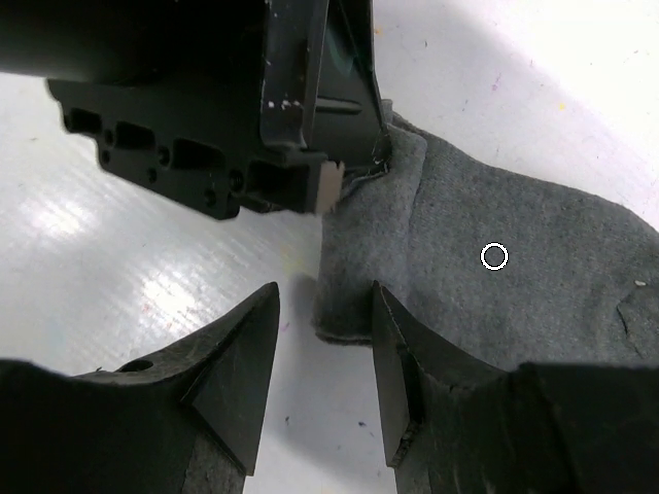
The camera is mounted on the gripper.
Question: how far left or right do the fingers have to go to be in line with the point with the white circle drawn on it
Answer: right 72mm

